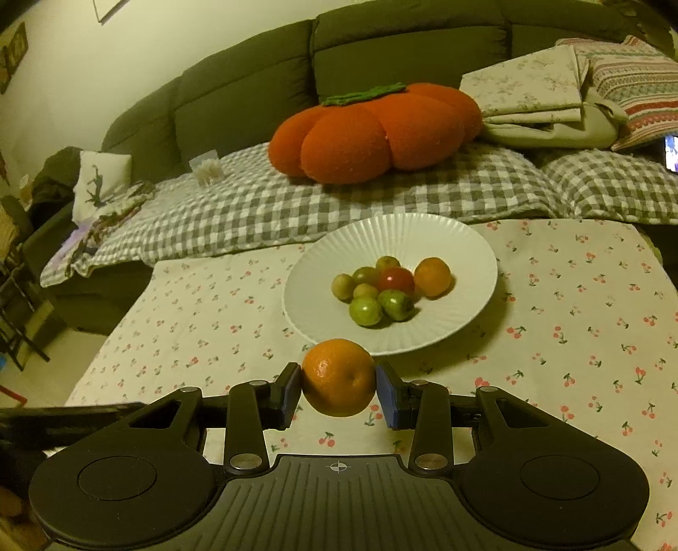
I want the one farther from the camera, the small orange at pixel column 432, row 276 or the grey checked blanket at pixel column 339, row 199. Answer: The grey checked blanket
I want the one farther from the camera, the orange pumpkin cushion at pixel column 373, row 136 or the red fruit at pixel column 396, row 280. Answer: The orange pumpkin cushion
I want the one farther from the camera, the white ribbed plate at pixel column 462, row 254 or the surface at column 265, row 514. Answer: The white ribbed plate at pixel column 462, row 254
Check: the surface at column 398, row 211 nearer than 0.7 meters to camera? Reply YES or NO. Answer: YES
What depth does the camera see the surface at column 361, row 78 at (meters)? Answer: About 0.748 meters
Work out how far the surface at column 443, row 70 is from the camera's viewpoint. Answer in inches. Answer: About 25.7 inches
